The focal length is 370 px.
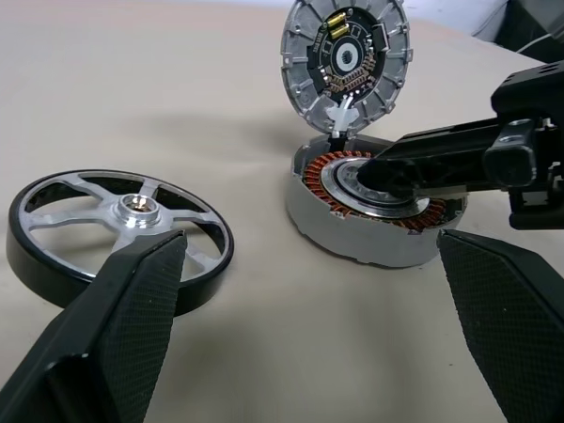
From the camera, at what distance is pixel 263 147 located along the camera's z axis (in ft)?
0.861

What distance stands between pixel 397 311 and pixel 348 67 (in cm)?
14.7

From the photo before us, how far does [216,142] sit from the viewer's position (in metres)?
0.258

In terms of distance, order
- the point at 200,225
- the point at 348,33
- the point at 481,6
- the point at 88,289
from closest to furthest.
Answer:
the point at 88,289
the point at 200,225
the point at 348,33
the point at 481,6

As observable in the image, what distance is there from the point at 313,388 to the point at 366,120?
168 millimetres

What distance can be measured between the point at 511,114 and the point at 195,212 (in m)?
0.135

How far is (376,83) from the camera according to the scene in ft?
0.773

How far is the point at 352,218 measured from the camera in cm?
16.7

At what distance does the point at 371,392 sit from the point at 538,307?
0.274 ft

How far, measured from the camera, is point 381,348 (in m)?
0.146

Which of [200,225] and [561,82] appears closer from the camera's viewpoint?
[561,82]

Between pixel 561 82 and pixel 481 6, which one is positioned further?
pixel 481 6

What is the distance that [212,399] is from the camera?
12.1 cm

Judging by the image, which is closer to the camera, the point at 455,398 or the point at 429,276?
the point at 455,398

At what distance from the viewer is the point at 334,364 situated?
13.8cm

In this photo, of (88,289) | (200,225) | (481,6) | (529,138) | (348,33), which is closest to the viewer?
(88,289)

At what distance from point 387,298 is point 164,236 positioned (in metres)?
0.110

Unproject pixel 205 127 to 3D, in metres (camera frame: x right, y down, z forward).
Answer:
(-0.056, -0.062, 0.273)

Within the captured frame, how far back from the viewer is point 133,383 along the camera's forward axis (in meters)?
0.069

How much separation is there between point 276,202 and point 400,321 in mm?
94

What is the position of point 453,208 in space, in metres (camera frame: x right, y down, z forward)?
(0.087, -0.002, 0.187)

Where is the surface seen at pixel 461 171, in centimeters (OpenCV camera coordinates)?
(7.5, -1.7, 15.6)

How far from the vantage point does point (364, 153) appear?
234 mm
